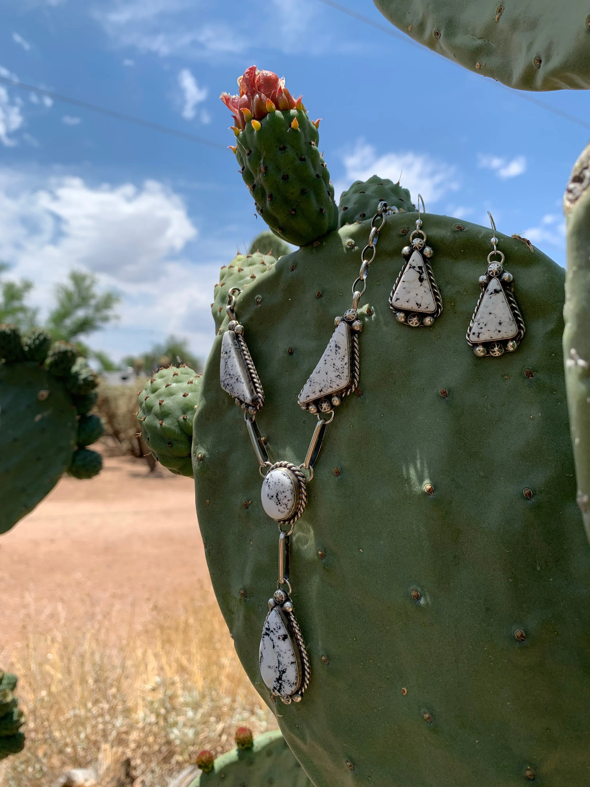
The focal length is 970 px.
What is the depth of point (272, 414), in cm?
39.7
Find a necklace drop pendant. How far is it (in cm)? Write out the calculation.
Pixel: (283, 651)
Opposite edges: (278, 590), (289, 704)
Apparent span = √((289 − 278)² + (704 − 590)²) = 115 px
Real span ≈ 4.4 cm
Depth = focal length × real span / apparent span = 970 × 4.4 / 115 = 37.1 cm
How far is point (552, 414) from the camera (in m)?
0.32
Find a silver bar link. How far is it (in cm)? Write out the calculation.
Pixel: (256, 441)
Opposite edges: (244, 415), (264, 464)
Apparent span = √((264 − 244)² + (464 − 415)²) = 53 px
Real span ≈ 2.2 cm
Depth = focal length × real span / apparent span = 970 × 2.2 / 53 = 40.3 cm
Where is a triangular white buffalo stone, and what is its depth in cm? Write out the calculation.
Pixel: (278, 657)
Opposite edges: (271, 610), (284, 696)
Apparent span = √((284 − 271)² + (696 − 610)²) = 87 px
Real span ≈ 3.4 cm
Depth = focal length × real span / apparent span = 970 × 3.4 / 87 = 37.9 cm
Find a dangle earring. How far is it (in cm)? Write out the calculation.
Pixel: (496, 310)
Opposite edges: (488, 211), (495, 356)
Apparent span = √((495 − 488)² + (356 − 211)²) = 145 px
Real span ≈ 4.9 cm
Depth = focal length × real span / apparent span = 970 × 4.9 / 145 = 32.8 cm
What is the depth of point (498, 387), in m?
0.33
